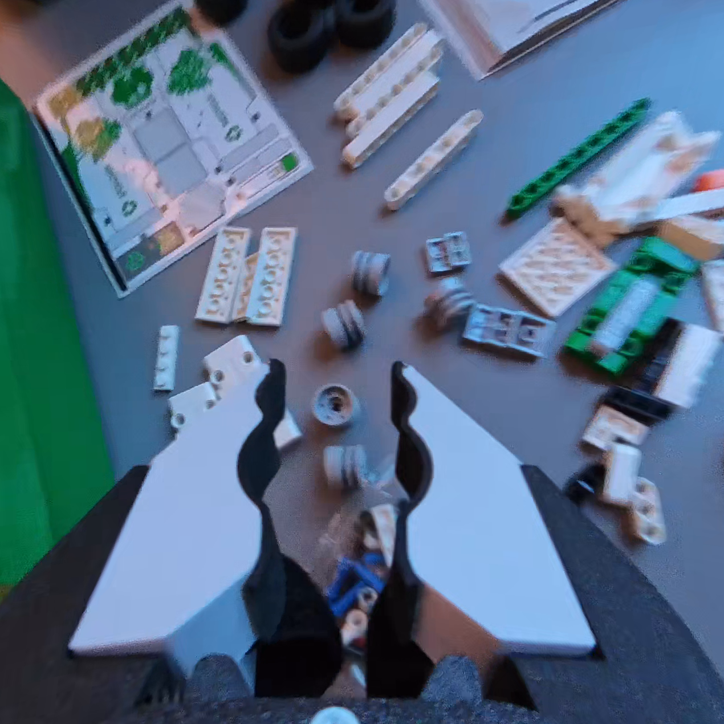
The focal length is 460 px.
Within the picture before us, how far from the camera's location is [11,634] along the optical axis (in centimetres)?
5.7

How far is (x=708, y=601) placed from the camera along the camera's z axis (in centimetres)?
16.3

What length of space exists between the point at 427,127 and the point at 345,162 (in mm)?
42

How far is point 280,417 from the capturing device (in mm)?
131

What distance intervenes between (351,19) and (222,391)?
0.188 meters

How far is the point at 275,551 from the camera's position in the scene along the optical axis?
0.273 feet

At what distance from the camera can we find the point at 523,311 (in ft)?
0.654

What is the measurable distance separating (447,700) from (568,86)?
257 millimetres

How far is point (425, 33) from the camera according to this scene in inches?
9.60

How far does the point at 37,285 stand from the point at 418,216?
0.594 feet

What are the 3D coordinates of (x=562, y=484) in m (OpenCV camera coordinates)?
(0.080, 0.051, 0.182)

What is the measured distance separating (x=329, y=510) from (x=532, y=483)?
0.121 m

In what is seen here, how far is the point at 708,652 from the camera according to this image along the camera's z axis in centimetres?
15.8

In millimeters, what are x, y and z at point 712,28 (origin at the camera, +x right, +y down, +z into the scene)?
(152, -141, 228)

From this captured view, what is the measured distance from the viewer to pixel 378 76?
24.1 centimetres

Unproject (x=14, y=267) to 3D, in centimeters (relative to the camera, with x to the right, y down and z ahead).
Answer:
(-15.3, -3.9, 20.2)

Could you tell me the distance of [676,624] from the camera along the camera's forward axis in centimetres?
6.3
